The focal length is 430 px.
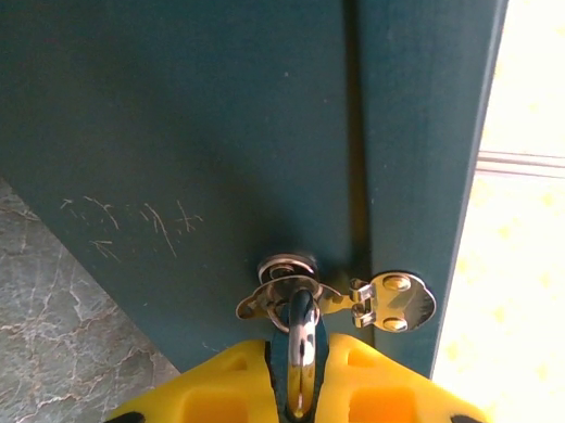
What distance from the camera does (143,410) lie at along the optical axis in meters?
0.065

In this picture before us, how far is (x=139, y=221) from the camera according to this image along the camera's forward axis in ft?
0.287

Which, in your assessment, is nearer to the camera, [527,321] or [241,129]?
[241,129]

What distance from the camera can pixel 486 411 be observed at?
604mm

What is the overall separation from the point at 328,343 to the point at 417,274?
2.3 centimetres

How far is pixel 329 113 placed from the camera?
0.059 meters

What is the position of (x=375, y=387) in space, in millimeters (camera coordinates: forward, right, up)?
(71, 16, -29)

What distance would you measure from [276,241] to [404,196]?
0.026 m

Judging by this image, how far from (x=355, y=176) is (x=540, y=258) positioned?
0.738 metres

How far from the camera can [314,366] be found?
79mm

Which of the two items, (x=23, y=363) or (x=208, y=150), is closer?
(x=208, y=150)

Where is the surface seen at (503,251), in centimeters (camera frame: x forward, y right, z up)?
(69.9, 36.7, -6.6)

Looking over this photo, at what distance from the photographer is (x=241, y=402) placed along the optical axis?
72 mm

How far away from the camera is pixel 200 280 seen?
101mm

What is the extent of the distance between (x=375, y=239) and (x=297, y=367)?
0.026m

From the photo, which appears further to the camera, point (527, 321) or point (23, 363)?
point (527, 321)

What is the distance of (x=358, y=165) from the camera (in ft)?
0.213
